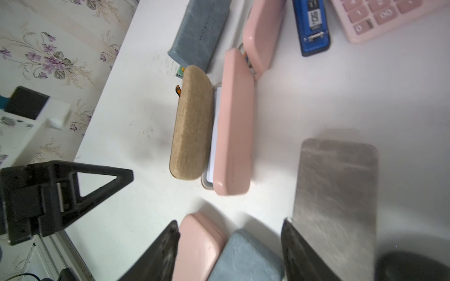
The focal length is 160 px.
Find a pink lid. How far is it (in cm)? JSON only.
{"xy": [232, 177], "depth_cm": 16.6}
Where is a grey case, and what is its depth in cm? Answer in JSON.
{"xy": [196, 41], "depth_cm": 26.6}
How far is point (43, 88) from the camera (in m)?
0.430
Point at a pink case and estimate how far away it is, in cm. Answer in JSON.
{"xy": [202, 238], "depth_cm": 20.0}
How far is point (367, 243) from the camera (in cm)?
13.3
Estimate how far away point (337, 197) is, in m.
0.148
